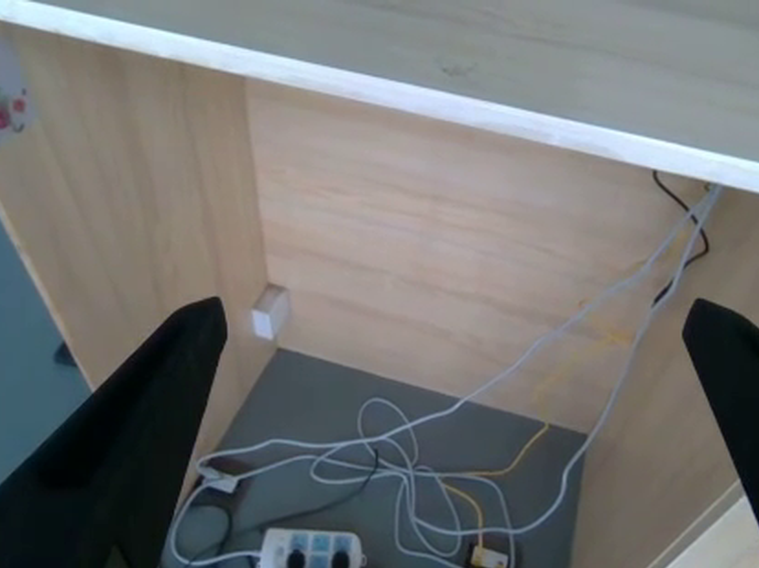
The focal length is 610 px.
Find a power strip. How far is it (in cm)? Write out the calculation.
Pixel: (310, 548)
Edges: (257, 558), (362, 548)
Apparent size = √((362 − 257)² + (558 − 548)²) = 105 px
Real size ≈ 17.7 cm
Depth = focal length × real size ÷ apparent size = 610 × 17.7 ÷ 105 = 102.8 cm
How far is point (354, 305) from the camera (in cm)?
117.1
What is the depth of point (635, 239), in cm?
90.1
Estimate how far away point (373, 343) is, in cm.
123.5
